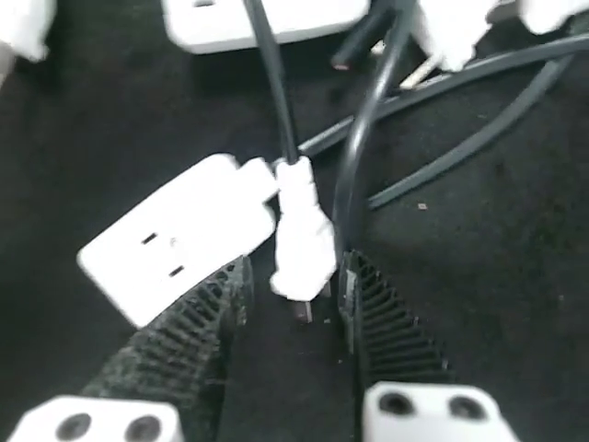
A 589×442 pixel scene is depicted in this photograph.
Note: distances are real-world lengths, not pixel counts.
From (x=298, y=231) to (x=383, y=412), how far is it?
1.96 inches

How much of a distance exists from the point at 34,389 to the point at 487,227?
0.163m

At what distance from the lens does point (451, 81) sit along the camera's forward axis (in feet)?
0.389

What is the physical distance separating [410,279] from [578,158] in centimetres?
6.2

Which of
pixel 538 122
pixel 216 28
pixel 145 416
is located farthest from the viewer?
pixel 538 122

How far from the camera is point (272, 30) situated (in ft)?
0.335

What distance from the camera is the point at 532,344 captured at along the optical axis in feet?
0.466

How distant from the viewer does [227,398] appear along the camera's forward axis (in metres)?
0.147

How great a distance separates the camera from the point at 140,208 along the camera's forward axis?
115mm

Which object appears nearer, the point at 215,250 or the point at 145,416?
the point at 145,416

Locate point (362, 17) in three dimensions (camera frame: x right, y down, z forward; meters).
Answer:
(0.019, -0.050, 0.107)

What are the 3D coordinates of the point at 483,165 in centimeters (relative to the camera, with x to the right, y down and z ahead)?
(5.9, -1.5, 12.8)

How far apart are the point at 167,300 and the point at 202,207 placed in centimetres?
3.0

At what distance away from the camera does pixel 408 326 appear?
0.096 metres

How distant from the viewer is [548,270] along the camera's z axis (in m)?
0.136

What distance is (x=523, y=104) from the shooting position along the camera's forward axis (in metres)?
0.121

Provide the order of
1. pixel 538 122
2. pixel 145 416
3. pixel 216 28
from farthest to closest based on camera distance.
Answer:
pixel 538 122, pixel 216 28, pixel 145 416

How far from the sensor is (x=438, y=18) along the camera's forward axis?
0.345 ft

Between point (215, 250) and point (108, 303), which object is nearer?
point (215, 250)

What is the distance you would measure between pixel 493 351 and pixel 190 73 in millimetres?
133

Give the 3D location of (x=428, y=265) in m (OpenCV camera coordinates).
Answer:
(0.045, 0.017, 0.136)

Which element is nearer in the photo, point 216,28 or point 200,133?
point 216,28

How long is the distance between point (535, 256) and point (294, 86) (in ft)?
0.306
